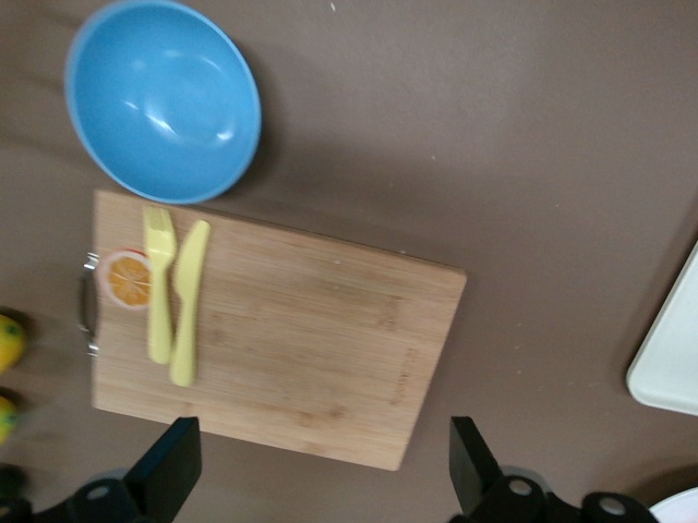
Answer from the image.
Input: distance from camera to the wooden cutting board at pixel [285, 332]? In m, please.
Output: The wooden cutting board at pixel [285, 332] sits about 0.404m away.
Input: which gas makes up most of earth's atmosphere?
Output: nitrogen makes up most of it, at about 78 percent.
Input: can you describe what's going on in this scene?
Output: a wooden cutting board sits on a brownish surface with a pale yellow fork and knife and a citrus slice on it. a blue bowl is above the board, a white object pokes in from the right, and some yellow and dark round things sit at the left edge. two black gripper fingers reach in from the bottom.
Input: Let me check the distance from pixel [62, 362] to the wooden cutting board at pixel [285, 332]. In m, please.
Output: Straight line: 0.244m.
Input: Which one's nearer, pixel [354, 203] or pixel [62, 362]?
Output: Pixel [354, 203].
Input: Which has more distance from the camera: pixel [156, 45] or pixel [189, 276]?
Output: Pixel [189, 276] sits farther back.
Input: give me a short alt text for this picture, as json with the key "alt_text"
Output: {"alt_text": "top-down view of a wooden board with a yellow fork and knife, next to a blue bowl"}
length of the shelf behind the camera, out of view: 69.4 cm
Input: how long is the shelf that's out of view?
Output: the shelf is 69.4 cm long.
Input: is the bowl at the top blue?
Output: yes, it's blue
